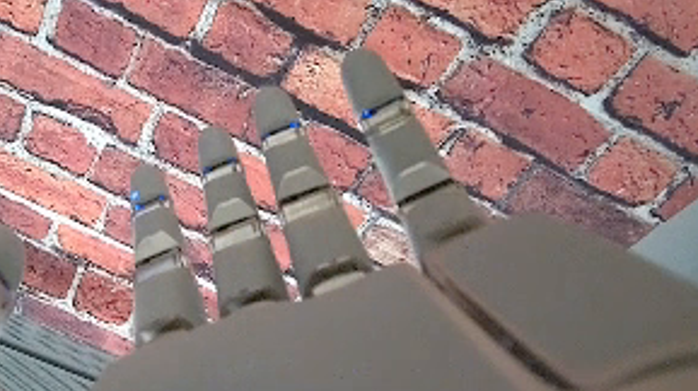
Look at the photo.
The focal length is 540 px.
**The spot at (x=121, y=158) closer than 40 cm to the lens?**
no

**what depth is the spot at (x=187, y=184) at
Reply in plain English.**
Depth: 62.7 cm.

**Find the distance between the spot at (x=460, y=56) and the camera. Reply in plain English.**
Depth: 59.9 cm.

